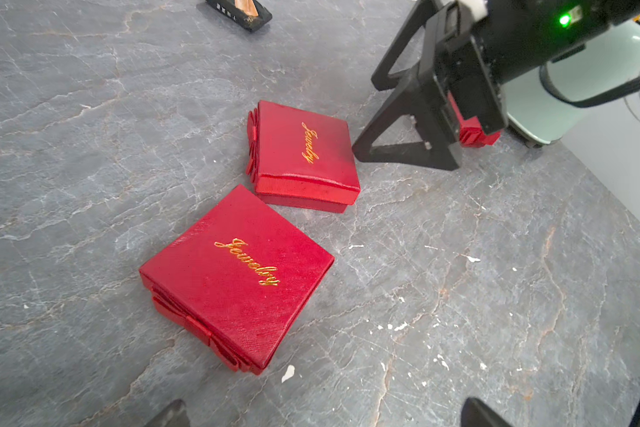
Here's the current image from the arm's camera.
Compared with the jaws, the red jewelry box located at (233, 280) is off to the left.
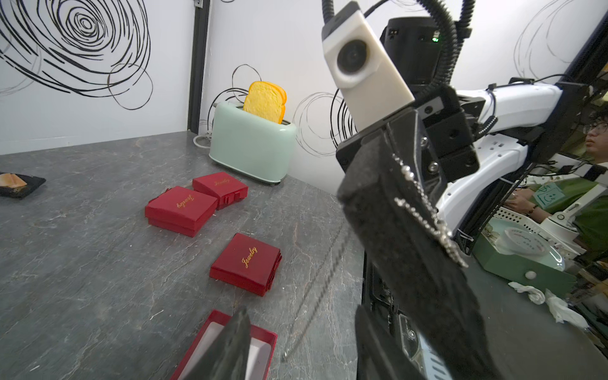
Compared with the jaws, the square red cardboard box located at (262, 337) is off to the left.
